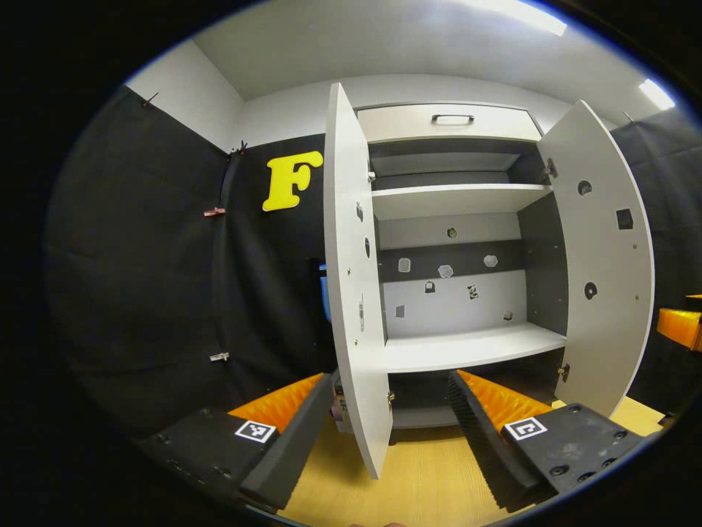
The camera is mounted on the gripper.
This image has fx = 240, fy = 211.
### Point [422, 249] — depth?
29.4 inches

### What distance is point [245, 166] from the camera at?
38.1 inches

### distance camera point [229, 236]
36.4 inches

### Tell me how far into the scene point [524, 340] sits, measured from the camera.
18.3 inches

